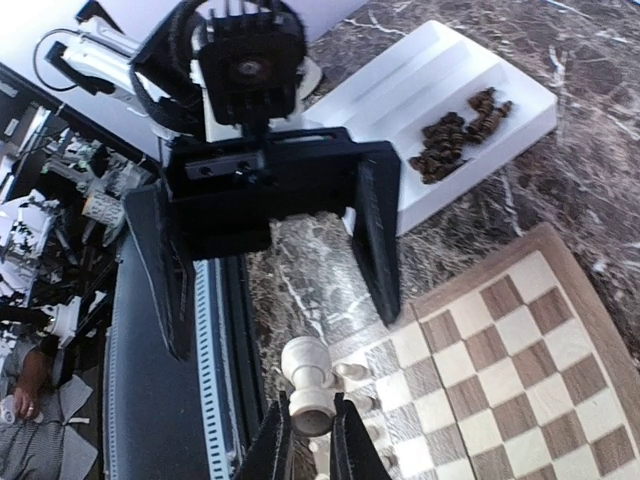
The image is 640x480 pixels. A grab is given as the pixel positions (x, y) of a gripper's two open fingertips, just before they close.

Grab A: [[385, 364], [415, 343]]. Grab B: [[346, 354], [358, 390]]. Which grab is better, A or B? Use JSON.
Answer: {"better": "B", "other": "misses"}

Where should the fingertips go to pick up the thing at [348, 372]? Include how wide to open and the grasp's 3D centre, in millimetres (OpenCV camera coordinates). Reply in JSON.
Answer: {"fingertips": [[349, 352], [352, 394]], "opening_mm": 41, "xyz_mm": [37, 122, 299]}

